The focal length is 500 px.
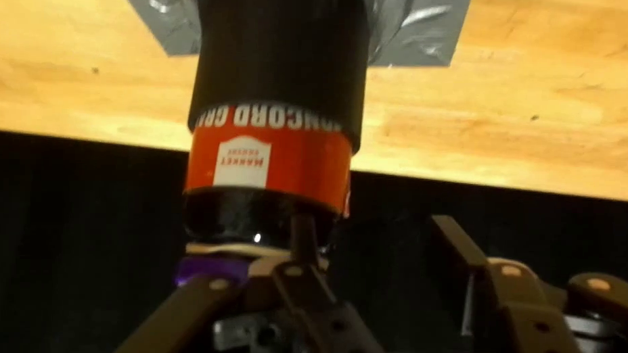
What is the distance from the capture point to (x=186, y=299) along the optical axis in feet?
0.361

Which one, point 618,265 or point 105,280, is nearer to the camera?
point 105,280

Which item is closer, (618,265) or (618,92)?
(618,92)

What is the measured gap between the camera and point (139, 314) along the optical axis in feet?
2.227

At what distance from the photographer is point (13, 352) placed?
65.6 centimetres

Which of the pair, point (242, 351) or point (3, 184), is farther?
point (3, 184)

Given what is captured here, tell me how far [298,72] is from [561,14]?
130 mm

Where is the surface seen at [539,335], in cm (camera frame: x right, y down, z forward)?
(4.2, 3.0, 9.6)

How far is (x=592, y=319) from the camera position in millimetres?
118

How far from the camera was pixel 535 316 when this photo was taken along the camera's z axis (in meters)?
0.102

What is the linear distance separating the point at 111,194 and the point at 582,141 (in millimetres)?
605

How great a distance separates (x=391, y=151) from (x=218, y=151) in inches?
10.11

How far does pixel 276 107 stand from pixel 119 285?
23.20 inches

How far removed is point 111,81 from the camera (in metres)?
0.345

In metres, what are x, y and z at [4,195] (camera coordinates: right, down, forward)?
(-0.457, 0.028, 0.704)

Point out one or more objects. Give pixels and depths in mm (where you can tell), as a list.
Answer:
- black sleeve (279, 54): 197 mm
- purple lid (210, 268)
- rubber band (233, 249)

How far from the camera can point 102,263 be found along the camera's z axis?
0.692m

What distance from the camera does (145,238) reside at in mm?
706
